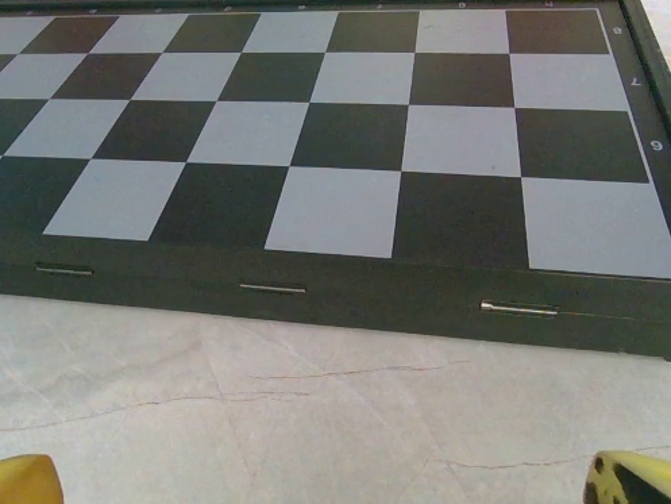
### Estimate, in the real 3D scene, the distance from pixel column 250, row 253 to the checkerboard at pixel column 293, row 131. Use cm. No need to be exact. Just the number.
6

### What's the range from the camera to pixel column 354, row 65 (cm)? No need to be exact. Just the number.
24

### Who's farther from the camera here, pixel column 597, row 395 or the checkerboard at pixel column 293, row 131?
checkerboard at pixel column 293, row 131

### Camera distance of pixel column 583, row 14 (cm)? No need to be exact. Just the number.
25

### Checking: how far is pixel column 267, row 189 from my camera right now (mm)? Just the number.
186

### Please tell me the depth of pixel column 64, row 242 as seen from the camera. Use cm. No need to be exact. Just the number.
18

